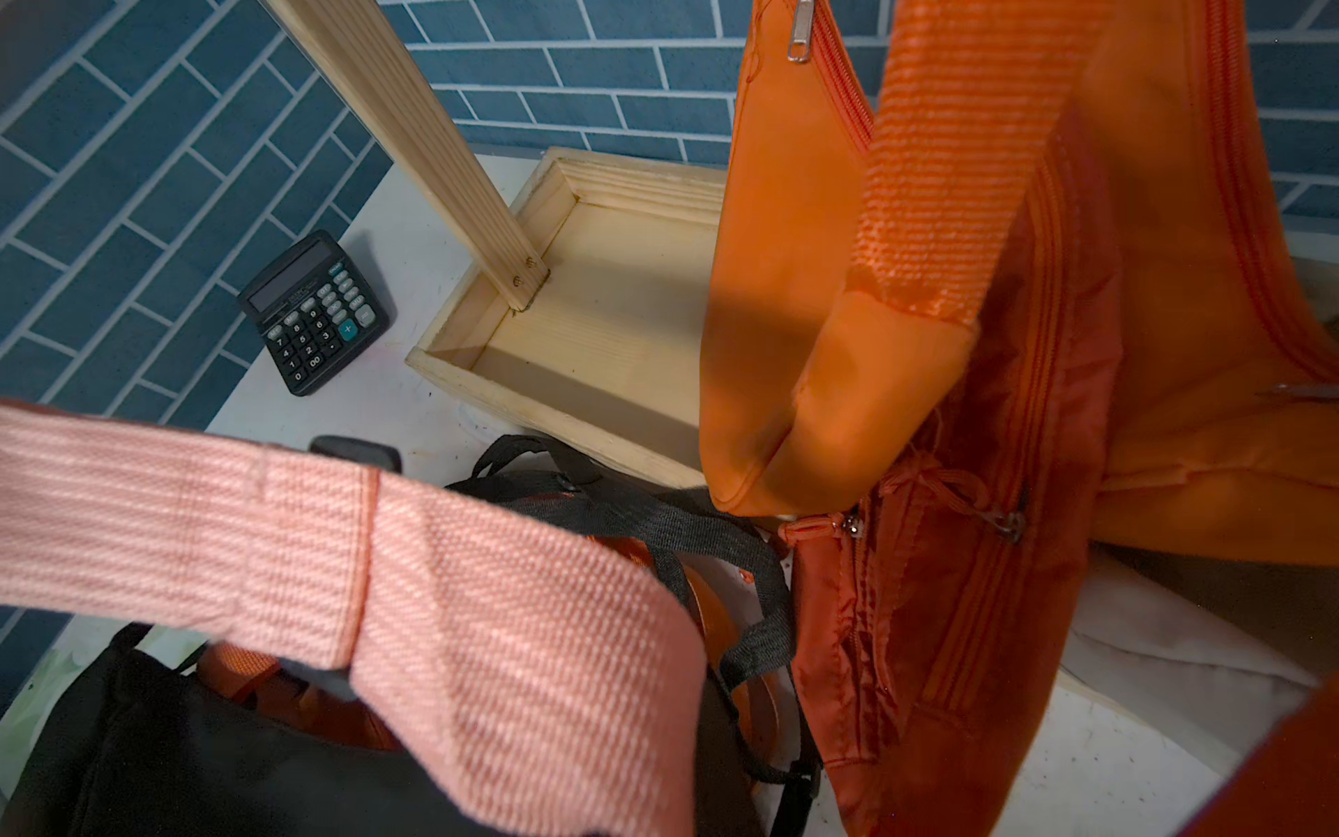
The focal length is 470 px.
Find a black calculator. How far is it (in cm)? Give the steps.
Location: (314, 306)
Opposite edges: (266, 345), (362, 276)
Size in pixels = sqrt((362 - 266)**2 + (345 - 276)**2) = 118 px
Actual size ~ 11.8 cm
Depth = focal length * actual size / size in pixels = 470 * 11.8 / 118 = 47.0 cm
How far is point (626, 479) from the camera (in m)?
0.31
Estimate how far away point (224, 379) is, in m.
0.55
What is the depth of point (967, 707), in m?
0.15
